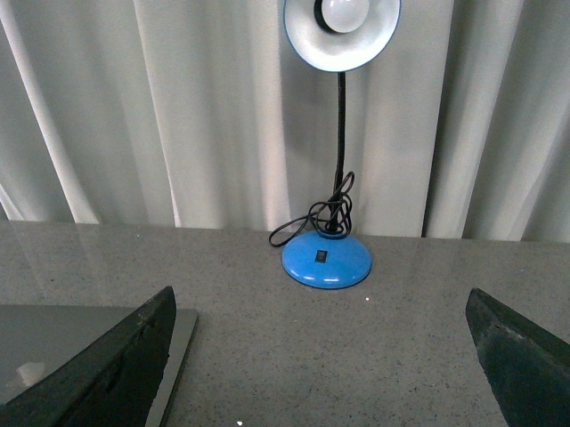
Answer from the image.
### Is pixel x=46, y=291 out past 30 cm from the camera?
Yep.

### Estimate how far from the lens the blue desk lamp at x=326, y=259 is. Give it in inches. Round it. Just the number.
21

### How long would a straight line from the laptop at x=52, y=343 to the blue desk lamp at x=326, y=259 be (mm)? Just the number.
360

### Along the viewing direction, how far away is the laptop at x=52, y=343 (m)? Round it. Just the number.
0.41

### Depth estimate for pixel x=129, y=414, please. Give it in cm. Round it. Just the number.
8

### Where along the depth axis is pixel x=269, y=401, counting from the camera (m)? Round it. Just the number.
0.36

